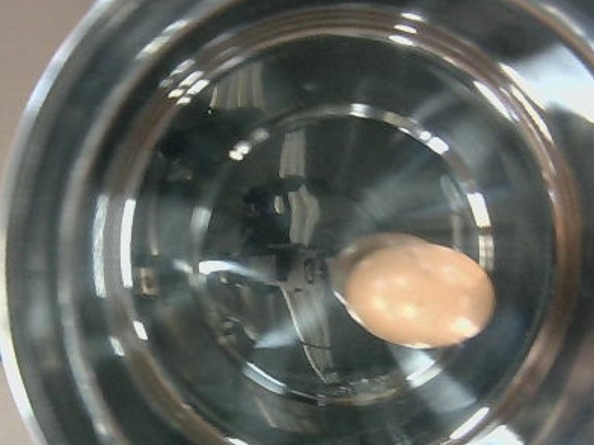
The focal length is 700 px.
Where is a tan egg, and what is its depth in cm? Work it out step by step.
Location: (416, 291)
Endpoints: (349, 272), (490, 317)
Size in the image = sqrt((490 - 349)^2 + (317 - 272)^2) = 148 px
Real size ≈ 5.8 cm
Depth = focal length * real size / size in the image = 700 * 5.8 / 148 = 27.4 cm
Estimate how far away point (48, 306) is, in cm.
23.1
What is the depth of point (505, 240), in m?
0.294
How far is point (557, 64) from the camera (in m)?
0.233
